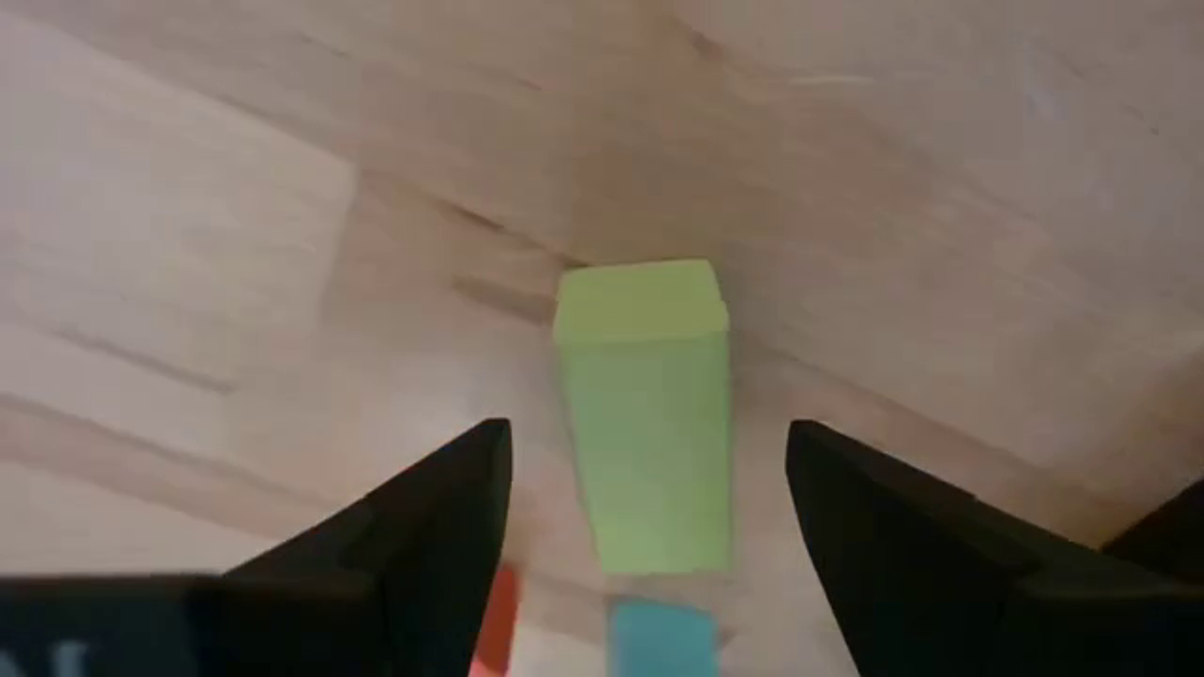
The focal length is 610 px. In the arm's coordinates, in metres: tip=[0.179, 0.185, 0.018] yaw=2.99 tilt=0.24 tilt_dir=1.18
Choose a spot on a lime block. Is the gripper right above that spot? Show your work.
Lime block: at (646, 414)
Going straight down, the gripper lands at: (658, 432)
Offset right in the image ≈ -0.003 m
Offset up in the image ≈ 0.004 m
Image right, in the arm's axes = (cos(yaw), sin(yaw)) = (cos(2.99), sin(2.99)) = (-0.989, 0.151)
Image up, in the arm's axes = (-sin(yaw), cos(yaw)) = (-0.151, -0.989)
Move = offset right * image right + offset up * image up = -0.003 * (-0.989, 0.151) + 0.004 * (-0.151, -0.989) = (0.002, -0.004) m
Goal = tip + move = (0.179, 0.185) + (0.002, -0.004) = (0.181, 0.181) m
Length of the move = sqrt(0.002^2 + (-0.004)^2) = 0.004 m
Lined up (within 0.02 m)? 0.004 < 0.02, so yes
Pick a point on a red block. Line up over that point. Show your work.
Red block: at (501, 612)
Going straight down, the gripper lands at: (658, 432)
Offset right in the image ≈ -0.039 m
Offset up in the image ≈ -0.077 m
Image right, in the arm's axes = (cos(yaw), sin(yaw)) = (cos(2.99), sin(2.99)) = (-0.989, 0.151)
Image up, in the arm's axes = (-sin(yaw), cos(yaw)) = (-0.151, -0.989)
Move = offset right * image right + offset up * image up = -0.039 * (-0.989, 0.151) + (-0.077) * (-0.151, -0.989) = (0.050, 0.070) m
Goal = tip + move = (0.179, 0.185) + (0.050, 0.070) = (0.229, 0.255) m
Length of the move = sqrt(0.050^2 + 0.070^2) = 0.086 m
Lined up before moving (within 0.02 m)? 0.086 >= 0.02, so no
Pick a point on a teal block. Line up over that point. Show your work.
Teal block: at (657, 636)
Going straight down, the gripper lands at: (658, 432)
Offset right in the image ≈ 0.004 m
Offset up in the image ≈ -0.087 m
Image right, in the arm's axes = (cos(yaw), sin(yaw)) = (cos(2.99), sin(2.99)) = (-0.989, 0.151)
Image up, in the arm's axes = (-sin(yaw), cos(yaw)) = (-0.151, -0.989)
Move = offset right * image right + offset up * image up = 0.004 * (-0.989, 0.151) + (-0.087) * (-0.151, -0.989) = (0.009, 0.087) m
Goal = tip + move = (0.179, 0.185) + (0.009, 0.087) = (0.188, 0.272) m
Length of the move = sqrt(0.009^2 + 0.087^2) = 0.087 m
Lined up before moving (within 0.02 m)? 0.087 >= 0.02, so no
